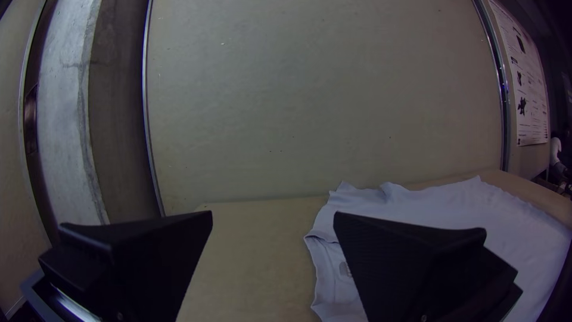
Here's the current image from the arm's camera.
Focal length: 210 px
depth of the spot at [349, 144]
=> 21.8 inches
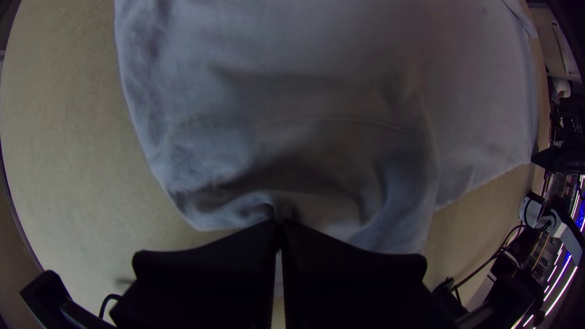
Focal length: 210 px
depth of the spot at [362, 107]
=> 4.4 inches
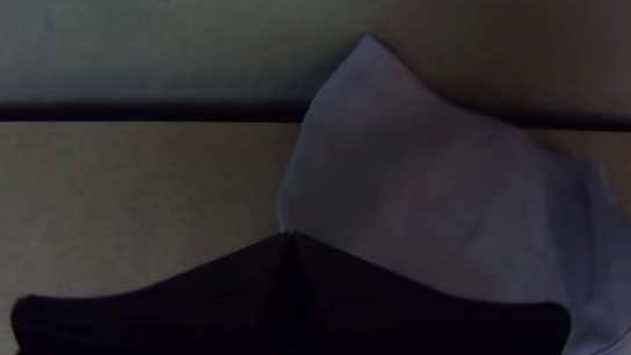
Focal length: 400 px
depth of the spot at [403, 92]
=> 6.0 inches
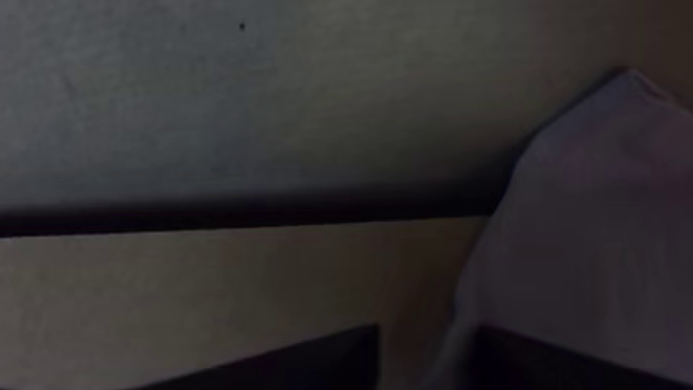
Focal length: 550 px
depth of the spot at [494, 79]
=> 4.7 inches
